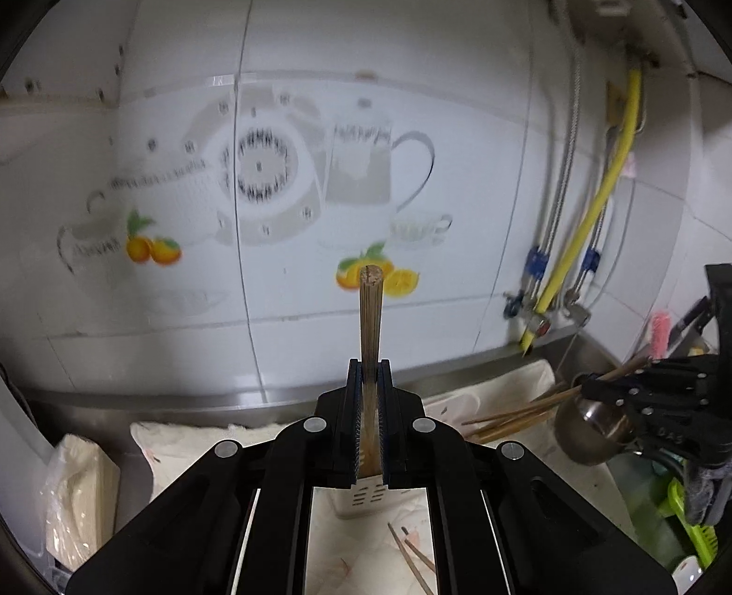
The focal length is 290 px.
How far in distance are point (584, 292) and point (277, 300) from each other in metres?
0.607

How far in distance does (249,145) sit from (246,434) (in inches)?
13.00

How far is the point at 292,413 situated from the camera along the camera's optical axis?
1.148 ft

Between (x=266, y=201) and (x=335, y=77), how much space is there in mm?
134

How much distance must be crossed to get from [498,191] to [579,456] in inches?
18.04

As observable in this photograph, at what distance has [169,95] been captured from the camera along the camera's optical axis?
16.0cm

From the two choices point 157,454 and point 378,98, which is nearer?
point 378,98

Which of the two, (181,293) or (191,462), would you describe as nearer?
(181,293)

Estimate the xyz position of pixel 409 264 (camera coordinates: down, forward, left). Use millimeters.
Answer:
(-38, 326, -50)

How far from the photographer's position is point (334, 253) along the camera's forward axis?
29.2cm

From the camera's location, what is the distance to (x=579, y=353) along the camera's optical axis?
51.2cm

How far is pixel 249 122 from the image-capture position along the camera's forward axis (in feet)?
0.662

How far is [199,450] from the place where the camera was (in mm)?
303

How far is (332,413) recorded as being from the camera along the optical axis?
9.2 centimetres

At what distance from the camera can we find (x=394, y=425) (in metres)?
0.083

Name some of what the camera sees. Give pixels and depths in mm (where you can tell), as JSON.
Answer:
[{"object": "basket", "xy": [367, 498], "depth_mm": 270}, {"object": "wooden chopstick", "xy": [369, 316]}]

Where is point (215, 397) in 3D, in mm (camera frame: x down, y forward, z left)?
(133, 327, 199)

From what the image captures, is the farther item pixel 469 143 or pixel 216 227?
pixel 469 143
